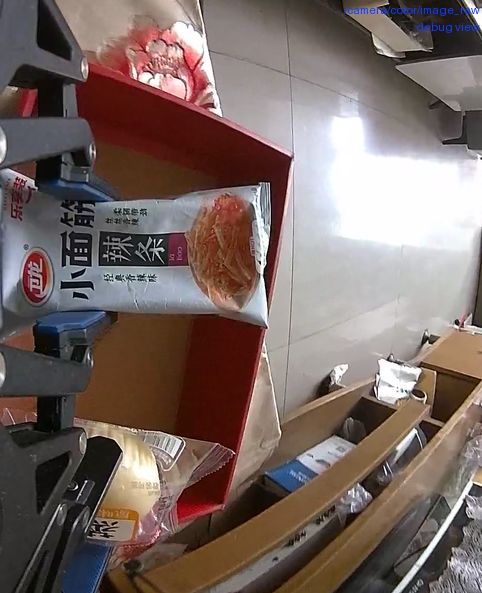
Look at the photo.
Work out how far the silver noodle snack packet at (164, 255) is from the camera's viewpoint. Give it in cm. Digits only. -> 13
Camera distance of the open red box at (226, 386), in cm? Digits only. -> 27
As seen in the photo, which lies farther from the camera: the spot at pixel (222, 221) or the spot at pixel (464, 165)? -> spot at pixel (464, 165)
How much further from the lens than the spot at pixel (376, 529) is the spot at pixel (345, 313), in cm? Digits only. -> 49
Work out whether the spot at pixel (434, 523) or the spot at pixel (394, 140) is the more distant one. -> spot at pixel (394, 140)
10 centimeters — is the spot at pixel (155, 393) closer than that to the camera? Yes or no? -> No.
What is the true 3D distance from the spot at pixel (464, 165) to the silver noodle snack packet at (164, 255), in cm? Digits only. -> 195
